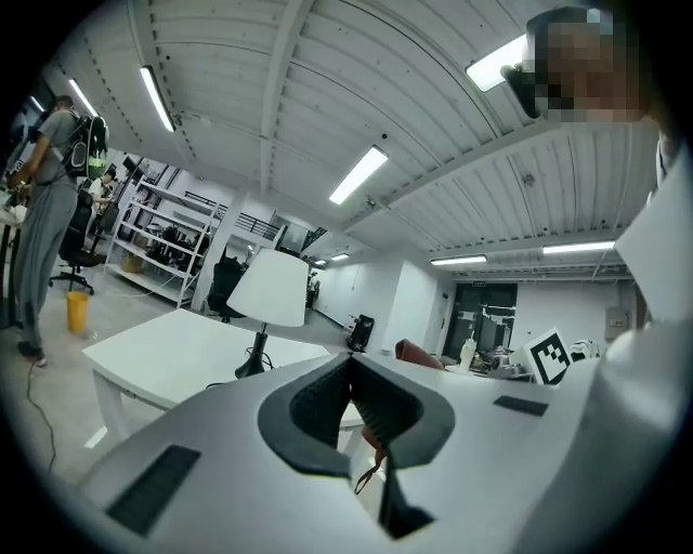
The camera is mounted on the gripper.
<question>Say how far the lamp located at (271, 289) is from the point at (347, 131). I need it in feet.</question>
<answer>6.9 ft</answer>
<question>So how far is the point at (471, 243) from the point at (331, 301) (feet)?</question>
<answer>14.5 ft</answer>
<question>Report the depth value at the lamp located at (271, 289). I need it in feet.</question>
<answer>1.2 ft</answer>
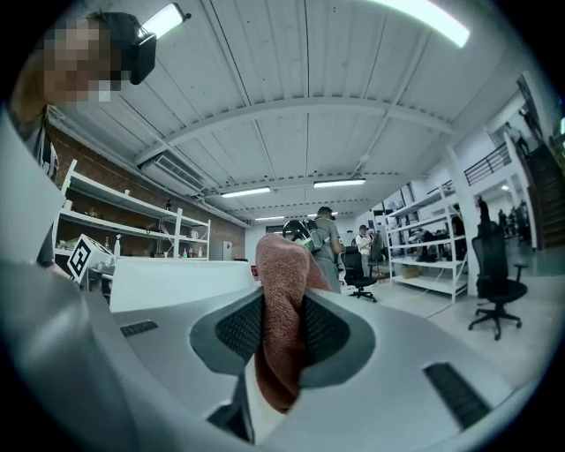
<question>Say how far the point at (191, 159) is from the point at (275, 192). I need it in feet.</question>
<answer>8.0 ft</answer>
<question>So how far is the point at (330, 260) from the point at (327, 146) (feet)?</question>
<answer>6.6 ft</answer>
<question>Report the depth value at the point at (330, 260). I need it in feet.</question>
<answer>4.4 ft</answer>
